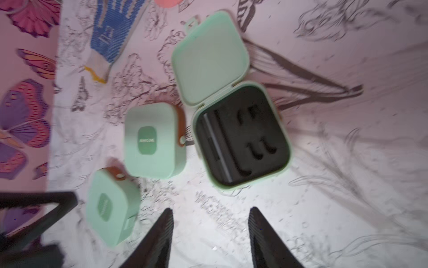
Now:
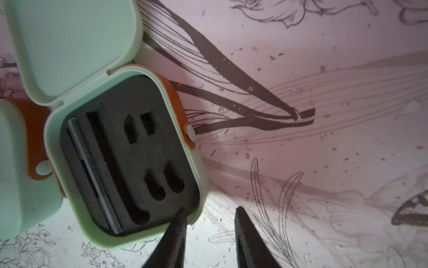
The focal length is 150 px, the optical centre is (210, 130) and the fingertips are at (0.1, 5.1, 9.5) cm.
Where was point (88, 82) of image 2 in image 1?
[220, 92]
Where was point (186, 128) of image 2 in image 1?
[279, 112]
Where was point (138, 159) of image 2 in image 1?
[244, 135]
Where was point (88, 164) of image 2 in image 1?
[215, 139]
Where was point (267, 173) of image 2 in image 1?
[331, 131]
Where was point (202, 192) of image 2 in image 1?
[291, 153]
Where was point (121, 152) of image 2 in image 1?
[233, 131]
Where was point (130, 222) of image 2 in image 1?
[237, 175]
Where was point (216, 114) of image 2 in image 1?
[289, 97]
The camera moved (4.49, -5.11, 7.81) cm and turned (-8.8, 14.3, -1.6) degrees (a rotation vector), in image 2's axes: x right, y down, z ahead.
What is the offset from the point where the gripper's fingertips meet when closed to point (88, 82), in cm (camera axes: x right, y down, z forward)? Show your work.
In image 1: (220, 92)
Lens distortion: small
Without the rotation = (220, 92) rotated by (8.8, -14.3, 1.6) degrees = (183, 65)
Parallax in x = 183 - 88 = 95 px
Pixels from centre = 183 - 210 = -27 px
Depth = (focal length * move right - pixels from centre * move ahead) / parallax = (150 * 4.49 - (-27) * 7.81) / 95 = (673.5 - (-210.87)) / 95 = 884.37 / 95 = 9.3 cm
Right of the camera ≈ -7.6 cm
Down from the camera ≈ -2.8 cm
From the fingertips = (right, down, depth) - fingertips = (-7.6, -2.8, 9.3) - (0.1, 5.1, 9.5) = (-7.7, -7.9, -0.2) cm
If I closed now, would that point be between the fingertips? no
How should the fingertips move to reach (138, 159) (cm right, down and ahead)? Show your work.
In image 1: (244, 135)
Lens distortion: small
Without the rotation = (244, 135) rotated by (8.8, -14.3, 1.6) degrees = (206, 112)
Parallax in x = 206 - 138 = 68 px
Pixels from centre = 206 - 210 = -4 px
Depth = (focal length * move right - pixels from centre * move ahead) / parallax = (150 * 4.49 - (-4) * 7.81) / 68 = (673.5 - (-31.24)) / 68 = 704.74 / 68 = 10.4 cm
Right of the camera = (x - centre x) * depth / focal length = (138 - 210) * 10.4 / 150 = -5.0 cm
Down from the camera = (y - centre y) * depth / focal length = (159 - 130) * 10.4 / 150 = 2.0 cm
From the fingertips = (right, down, depth) - fingertips = (-5.0, 2.0, 10.4) - (0.1, 5.1, 9.5) = (-5.1, -3.1, 0.9) cm
If I closed now, would that point be between the fingertips? no
